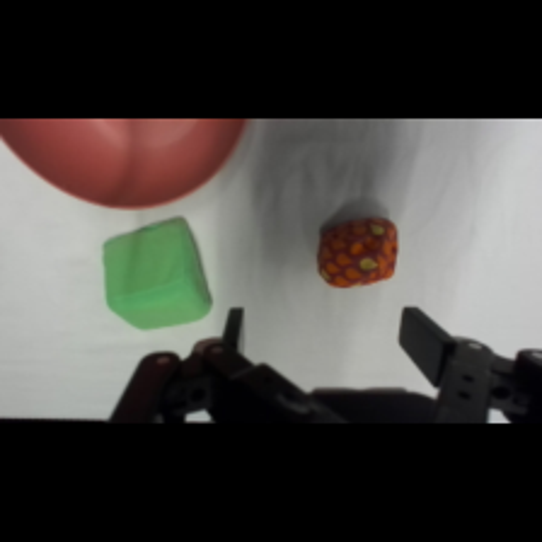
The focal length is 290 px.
From this vantage point, how far off is the red ball?
(A) 11 cm (B) 23 cm
Answer:
(B)
gripper aperture needed for the red ball?
(A) 6 cm (B) 3 cm
Answer:
(A)
